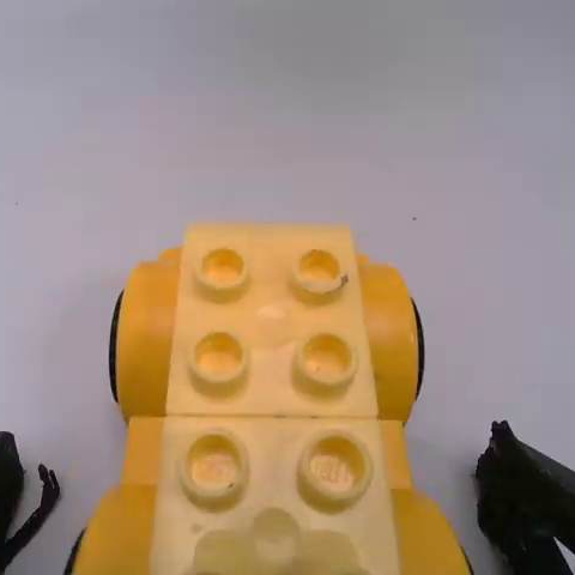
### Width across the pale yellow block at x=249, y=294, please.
My estimate is 31 mm.

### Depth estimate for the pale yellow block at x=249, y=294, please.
It's roughly 81 mm from the lens.

